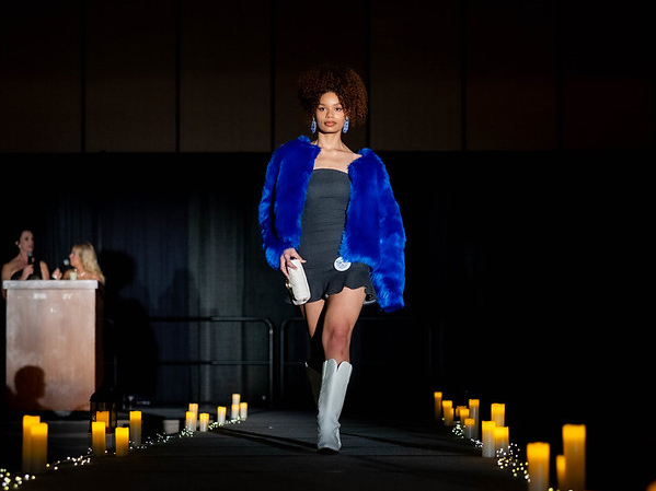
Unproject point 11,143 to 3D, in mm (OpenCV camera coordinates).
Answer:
(-3454, -1112, 11627)

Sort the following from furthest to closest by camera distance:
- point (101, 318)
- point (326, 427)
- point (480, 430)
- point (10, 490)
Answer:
point (101, 318) → point (480, 430) → point (326, 427) → point (10, 490)

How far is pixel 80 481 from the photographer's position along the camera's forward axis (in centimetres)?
359

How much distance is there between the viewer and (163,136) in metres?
11.8

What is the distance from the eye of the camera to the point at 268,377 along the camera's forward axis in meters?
11.4

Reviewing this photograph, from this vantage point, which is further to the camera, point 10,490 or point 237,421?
point 237,421

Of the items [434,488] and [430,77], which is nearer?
[434,488]

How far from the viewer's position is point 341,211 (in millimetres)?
4703

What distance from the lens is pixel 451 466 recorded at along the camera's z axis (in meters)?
3.96

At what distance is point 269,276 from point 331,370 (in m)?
7.12

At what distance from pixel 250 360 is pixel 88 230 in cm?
224

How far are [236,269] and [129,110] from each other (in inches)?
84.4

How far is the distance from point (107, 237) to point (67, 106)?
1.54 meters

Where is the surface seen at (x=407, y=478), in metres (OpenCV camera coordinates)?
(0.27, 0.79, 3.61)

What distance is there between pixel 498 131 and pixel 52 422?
6.27 m

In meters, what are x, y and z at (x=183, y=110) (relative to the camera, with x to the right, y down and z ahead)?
(-1.61, -1.50, 11.84)

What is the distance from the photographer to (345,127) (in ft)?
16.0

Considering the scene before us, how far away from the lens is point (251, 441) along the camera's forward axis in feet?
16.7

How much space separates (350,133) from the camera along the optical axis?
11.9m

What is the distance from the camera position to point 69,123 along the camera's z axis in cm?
1173

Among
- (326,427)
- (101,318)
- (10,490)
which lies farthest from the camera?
(101,318)

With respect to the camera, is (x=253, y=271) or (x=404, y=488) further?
(x=253, y=271)

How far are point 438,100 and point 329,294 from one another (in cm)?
745
